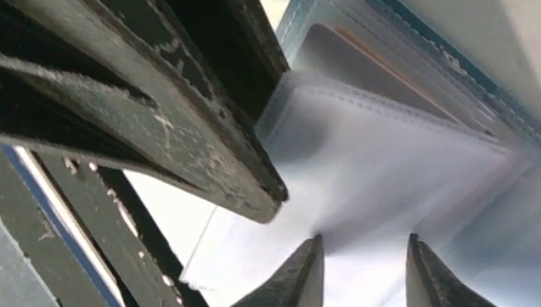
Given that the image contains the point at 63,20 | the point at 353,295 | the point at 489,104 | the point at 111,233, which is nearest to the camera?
the point at 63,20

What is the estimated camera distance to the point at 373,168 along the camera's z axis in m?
0.126

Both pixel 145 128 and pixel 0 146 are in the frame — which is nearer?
pixel 145 128

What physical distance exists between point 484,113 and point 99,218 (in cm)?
20.6

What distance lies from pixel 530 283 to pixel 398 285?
43 millimetres

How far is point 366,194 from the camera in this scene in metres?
0.133

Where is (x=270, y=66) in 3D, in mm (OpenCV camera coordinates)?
(1, -18, 110)

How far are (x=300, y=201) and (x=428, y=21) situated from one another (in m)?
0.056

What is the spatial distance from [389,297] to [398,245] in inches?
1.13

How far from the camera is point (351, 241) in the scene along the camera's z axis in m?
0.146

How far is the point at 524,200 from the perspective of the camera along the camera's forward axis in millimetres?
124

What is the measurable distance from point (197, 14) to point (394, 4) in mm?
53

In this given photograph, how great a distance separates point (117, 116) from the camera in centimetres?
11.1

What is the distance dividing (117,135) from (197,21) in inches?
1.18

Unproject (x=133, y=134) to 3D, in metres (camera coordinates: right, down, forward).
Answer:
(-0.027, -0.004, 0.114)

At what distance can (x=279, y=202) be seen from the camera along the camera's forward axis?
0.370 feet

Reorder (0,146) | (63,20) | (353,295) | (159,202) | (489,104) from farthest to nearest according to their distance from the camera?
(0,146)
(159,202)
(353,295)
(489,104)
(63,20)

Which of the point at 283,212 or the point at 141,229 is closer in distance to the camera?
the point at 283,212

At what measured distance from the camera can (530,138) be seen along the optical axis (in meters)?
0.119

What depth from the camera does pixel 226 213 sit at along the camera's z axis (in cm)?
14.3

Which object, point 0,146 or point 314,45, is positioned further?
point 0,146

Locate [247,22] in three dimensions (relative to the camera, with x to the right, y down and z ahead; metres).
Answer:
(-0.004, -0.025, 0.104)

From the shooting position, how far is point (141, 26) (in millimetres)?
88
